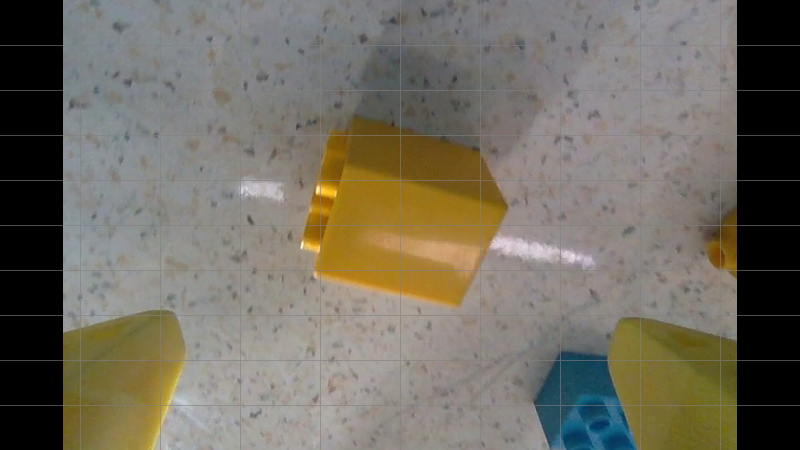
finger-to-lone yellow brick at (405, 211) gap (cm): 2.7
